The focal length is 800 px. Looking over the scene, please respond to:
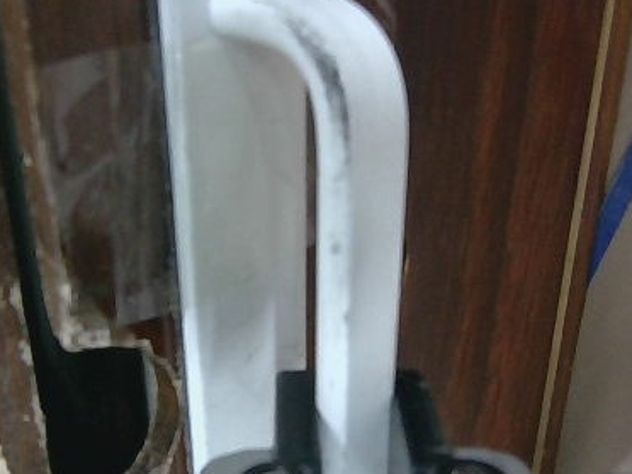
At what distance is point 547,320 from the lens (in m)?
0.27

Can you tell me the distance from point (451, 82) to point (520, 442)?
15.0 centimetres

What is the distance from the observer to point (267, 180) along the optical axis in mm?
146

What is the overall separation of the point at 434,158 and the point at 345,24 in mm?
88

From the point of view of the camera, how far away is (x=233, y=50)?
0.13 metres

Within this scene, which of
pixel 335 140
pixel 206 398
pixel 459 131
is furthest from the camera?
pixel 459 131

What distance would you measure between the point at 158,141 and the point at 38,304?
0.04 m

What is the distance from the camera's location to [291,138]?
0.15 meters

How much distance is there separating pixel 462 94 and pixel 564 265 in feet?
0.30

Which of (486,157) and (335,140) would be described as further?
(486,157)

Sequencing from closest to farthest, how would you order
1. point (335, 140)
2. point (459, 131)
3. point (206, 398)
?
point (335, 140), point (206, 398), point (459, 131)

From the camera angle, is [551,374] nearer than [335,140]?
No

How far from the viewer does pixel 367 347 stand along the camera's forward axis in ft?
0.43

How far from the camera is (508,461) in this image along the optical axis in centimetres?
11.7

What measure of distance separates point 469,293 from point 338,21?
0.13 metres

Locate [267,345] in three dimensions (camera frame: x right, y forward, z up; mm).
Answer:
(-10, 158, -21)

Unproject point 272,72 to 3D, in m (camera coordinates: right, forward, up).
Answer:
(-0.008, 0.139, 0.029)

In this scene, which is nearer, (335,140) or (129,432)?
(335,140)

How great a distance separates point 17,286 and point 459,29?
0.12 m

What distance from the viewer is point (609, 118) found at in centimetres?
24.7

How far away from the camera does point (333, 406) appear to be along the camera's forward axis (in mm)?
135

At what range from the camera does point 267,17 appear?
0.392 feet

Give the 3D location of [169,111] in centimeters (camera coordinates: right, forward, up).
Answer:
(-2.5, 13.4, 2.1)
